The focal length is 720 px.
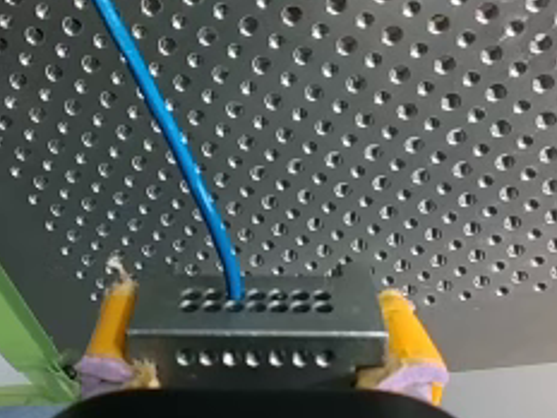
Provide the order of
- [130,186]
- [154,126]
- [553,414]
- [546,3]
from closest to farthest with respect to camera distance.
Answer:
1. [546,3]
2. [154,126]
3. [130,186]
4. [553,414]

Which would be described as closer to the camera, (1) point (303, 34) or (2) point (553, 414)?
(1) point (303, 34)

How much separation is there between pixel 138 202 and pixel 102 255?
51mm

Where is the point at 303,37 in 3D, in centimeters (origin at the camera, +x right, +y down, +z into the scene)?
(1.1, -7.7, 32.5)

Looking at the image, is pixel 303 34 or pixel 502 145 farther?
pixel 502 145

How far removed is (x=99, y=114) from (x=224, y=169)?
7.0 cm

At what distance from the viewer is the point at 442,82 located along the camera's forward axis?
33.5 cm

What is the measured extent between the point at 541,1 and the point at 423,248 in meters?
0.14

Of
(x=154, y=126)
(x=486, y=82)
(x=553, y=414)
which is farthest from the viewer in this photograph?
(x=553, y=414)

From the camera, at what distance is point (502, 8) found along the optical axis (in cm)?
31.1

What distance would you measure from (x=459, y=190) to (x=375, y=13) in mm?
108

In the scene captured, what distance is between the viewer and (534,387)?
0.50 metres

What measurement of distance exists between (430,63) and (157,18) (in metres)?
0.12

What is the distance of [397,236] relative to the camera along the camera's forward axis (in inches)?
15.80

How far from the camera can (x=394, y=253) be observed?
0.41m

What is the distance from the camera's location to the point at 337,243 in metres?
0.40

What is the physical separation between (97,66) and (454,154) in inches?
7.09

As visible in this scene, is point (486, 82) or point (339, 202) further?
point (339, 202)

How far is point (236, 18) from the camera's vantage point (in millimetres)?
322

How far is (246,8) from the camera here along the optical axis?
319 millimetres

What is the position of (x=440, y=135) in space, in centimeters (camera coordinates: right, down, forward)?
(7.8, -3.5, 35.3)

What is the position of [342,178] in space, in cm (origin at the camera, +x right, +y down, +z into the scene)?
(3.3, -1.6, 37.5)

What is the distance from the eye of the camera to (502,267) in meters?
0.41
